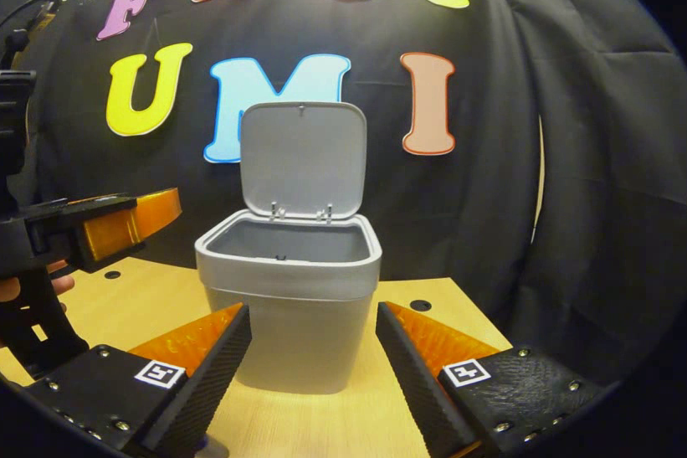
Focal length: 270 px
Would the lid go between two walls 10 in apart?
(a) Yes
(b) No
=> a
